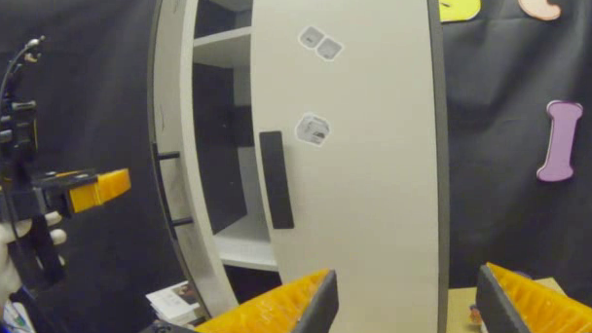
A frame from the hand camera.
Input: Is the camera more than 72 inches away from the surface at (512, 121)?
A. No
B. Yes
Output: A
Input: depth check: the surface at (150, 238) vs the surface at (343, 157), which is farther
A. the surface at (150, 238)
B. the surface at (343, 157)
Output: A
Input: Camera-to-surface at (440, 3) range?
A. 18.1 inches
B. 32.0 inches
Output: B
